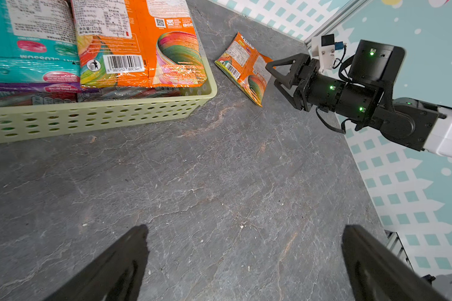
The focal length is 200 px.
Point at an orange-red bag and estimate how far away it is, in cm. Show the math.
Location: (138, 47)
Edges: (75, 27), (187, 6)
Span in the image = sqrt((187 - 75)**2 + (27 - 6)**2) = 114 px
Actual span ~ 12.8 cm
Depth = focal length * actual span / span in the image = 200 * 12.8 / 114 = 22.5 cm
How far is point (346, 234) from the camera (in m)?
0.094
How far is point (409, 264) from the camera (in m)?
0.622
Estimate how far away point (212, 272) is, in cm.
27.3
